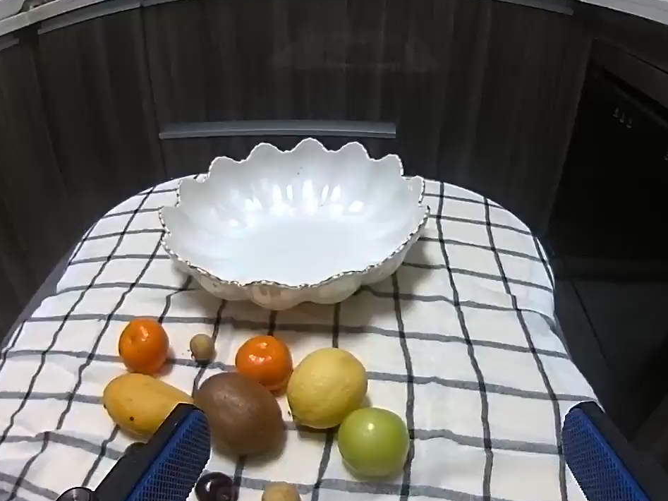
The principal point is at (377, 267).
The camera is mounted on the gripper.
(1) Measured from the camera, what are the coordinates of the yellow lemon along x right, y up, z backward? Please use cm.
Solution: [-3.8, -7.0, -29.1]
(2) position of the brown kiwi wrt camera, x right, y up, z backward, units cm?
Solution: [-9.4, -8.9, -26.9]
